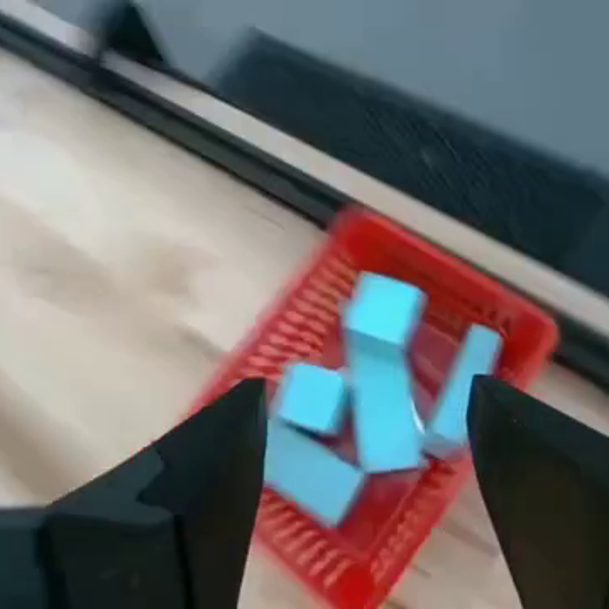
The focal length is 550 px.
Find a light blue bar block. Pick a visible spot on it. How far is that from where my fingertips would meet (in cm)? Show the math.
Where the fingertips would meet: at (370, 403), depth ≈ 10.9 cm
Light blue bar block: at (312, 476), depth ≈ 25.4 cm
Ahead = object depth − fingertip depth = 25.4 − 10.9 = 14.5 cm
Right of the fingertips ≈ -1.3 cm
Down from the fingertips ≈ 5.9 cm
Straight-line distance = √(ahead² + right² + down²) = √(14.5² + (-1.3)² + 5.9²) = 15.7 cm
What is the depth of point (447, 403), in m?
0.241
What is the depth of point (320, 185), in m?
0.310
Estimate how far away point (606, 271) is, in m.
0.285
